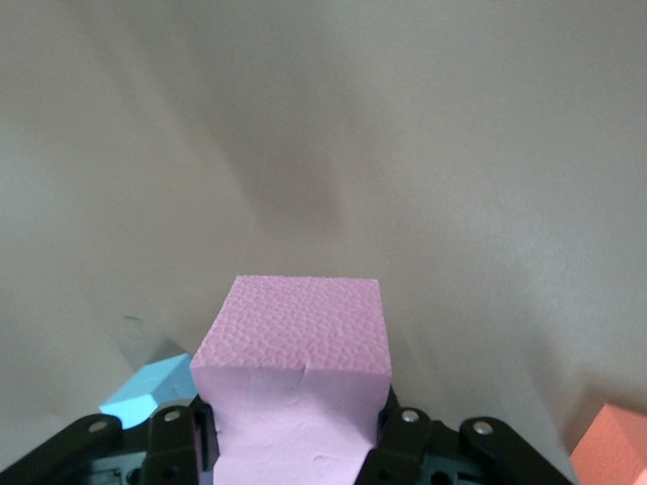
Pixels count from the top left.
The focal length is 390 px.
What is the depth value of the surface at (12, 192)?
The depth is 35.7 centimetres.
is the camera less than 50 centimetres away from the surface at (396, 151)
Yes.
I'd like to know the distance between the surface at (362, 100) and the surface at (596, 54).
approx 14.2 centimetres
